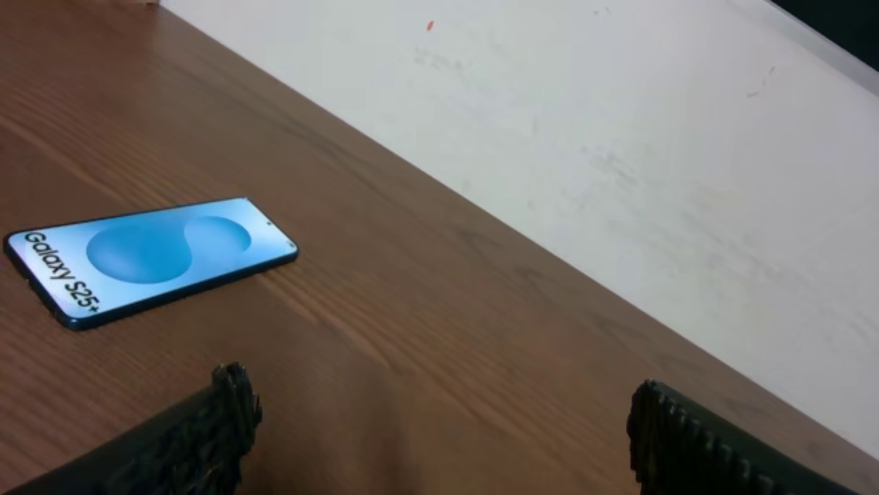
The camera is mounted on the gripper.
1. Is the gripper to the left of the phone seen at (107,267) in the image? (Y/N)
N
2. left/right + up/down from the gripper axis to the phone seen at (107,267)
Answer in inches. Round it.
left 8 inches, then down 2 inches
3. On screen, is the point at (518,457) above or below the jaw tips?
below
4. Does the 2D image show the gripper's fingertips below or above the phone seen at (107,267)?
below
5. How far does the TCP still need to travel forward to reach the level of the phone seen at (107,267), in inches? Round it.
6 inches
